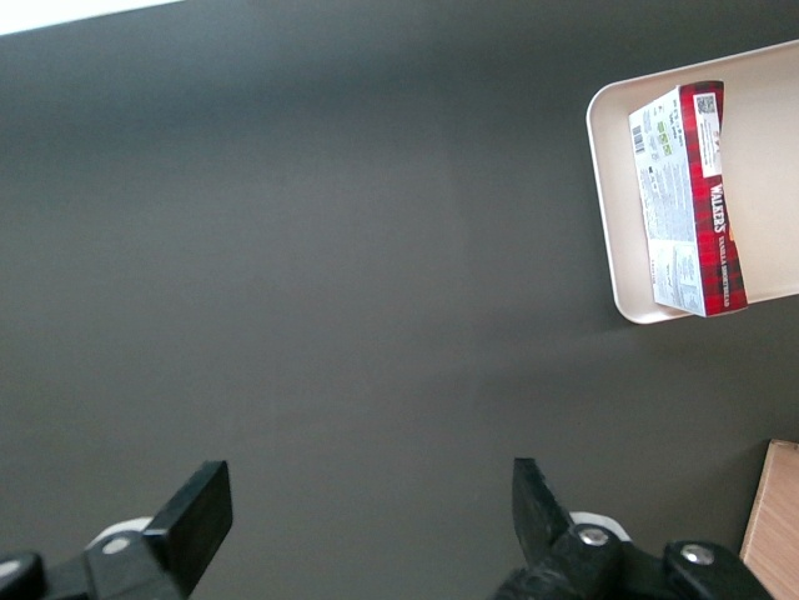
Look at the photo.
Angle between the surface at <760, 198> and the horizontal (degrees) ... 0
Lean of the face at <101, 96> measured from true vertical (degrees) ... 90
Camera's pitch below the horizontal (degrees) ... 83
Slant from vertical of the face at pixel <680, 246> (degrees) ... 3
